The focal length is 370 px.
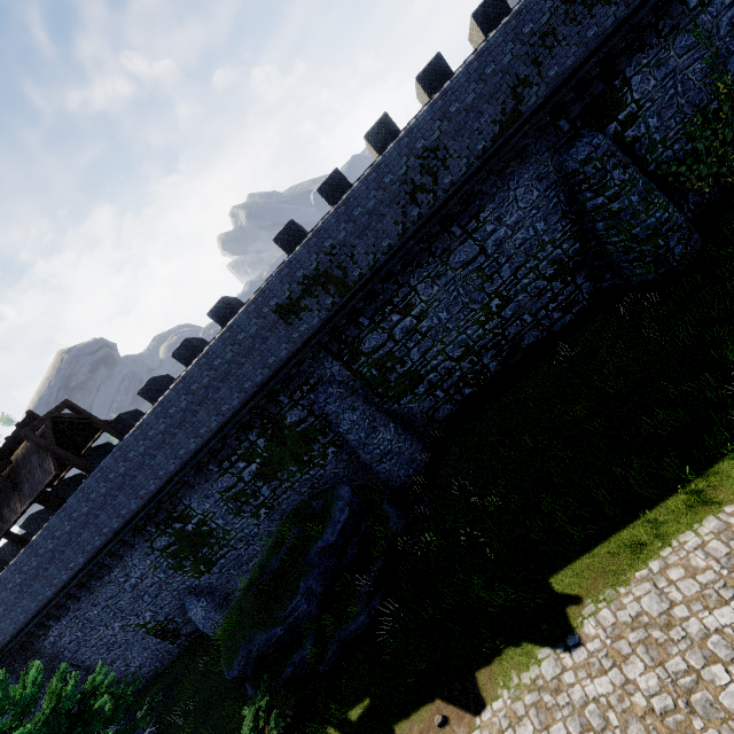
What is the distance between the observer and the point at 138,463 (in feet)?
53.3

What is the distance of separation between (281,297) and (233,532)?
42.1 ft

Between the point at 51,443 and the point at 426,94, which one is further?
the point at 51,443

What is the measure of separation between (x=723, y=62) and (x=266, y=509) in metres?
25.6

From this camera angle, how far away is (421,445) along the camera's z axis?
16.8 m

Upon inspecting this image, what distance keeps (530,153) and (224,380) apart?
14.4 meters

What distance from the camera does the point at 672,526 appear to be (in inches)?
341

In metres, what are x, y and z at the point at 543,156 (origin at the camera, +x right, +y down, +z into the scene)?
(6.41, -7.67, 13.37)

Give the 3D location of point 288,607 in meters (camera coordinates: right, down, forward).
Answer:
(-2.88, 8.82, 13.48)

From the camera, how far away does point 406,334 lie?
51.2ft

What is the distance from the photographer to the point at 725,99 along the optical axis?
13055mm

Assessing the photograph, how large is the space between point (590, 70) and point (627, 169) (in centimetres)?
344

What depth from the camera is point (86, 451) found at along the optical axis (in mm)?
20531

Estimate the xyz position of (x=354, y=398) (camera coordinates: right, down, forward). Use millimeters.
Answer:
(-527, 1379, 16047)

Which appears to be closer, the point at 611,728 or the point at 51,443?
the point at 611,728

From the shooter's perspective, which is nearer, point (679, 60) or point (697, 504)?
point (697, 504)

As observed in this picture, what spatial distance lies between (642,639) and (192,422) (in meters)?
15.8

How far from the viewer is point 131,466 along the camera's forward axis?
16266mm

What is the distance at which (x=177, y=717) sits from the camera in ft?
53.2

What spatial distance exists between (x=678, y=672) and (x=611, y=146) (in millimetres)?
14959

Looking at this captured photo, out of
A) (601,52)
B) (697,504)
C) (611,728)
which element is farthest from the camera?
(601,52)

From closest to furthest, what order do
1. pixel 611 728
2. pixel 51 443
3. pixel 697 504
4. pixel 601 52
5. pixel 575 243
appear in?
pixel 611 728 → pixel 697 504 → pixel 601 52 → pixel 575 243 → pixel 51 443

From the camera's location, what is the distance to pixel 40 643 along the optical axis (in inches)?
822
